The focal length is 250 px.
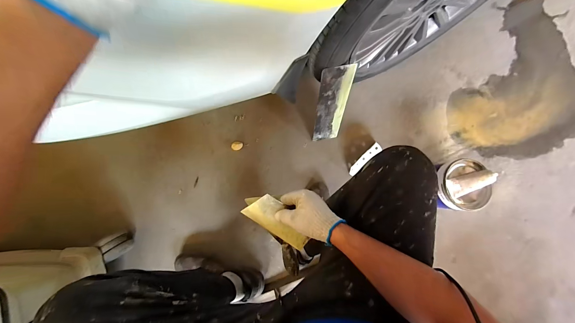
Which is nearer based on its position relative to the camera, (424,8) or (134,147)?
(424,8)

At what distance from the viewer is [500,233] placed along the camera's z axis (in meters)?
0.83

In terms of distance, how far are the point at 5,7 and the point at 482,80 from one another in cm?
119.3

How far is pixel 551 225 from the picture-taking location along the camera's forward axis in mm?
844

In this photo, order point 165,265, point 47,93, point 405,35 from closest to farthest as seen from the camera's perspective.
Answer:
point 47,93
point 405,35
point 165,265

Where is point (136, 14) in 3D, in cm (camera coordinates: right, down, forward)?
(-13.9, -13.6, 22.7)

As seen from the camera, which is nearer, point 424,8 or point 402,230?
point 402,230

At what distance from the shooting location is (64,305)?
13.89 inches

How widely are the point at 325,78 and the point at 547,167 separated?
900mm

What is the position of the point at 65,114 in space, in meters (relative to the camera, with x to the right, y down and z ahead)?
(-0.365, -0.078, 0.404)

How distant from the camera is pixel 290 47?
1.382 ft

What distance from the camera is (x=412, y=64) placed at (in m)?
0.89

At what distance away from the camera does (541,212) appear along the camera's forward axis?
838 mm

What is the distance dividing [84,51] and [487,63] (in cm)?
118.8

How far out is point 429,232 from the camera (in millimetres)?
412

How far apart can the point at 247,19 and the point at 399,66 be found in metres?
0.76

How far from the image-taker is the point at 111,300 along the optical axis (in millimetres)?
374

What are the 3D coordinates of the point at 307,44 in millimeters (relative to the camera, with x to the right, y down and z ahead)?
(35, -202, 425)

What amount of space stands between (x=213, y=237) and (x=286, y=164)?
334 mm

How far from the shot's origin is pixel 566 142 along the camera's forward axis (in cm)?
88.4

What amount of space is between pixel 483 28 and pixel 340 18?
2.739 ft

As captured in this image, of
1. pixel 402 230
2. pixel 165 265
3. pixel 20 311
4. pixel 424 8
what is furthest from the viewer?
pixel 165 265

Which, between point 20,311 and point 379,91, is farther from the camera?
point 379,91
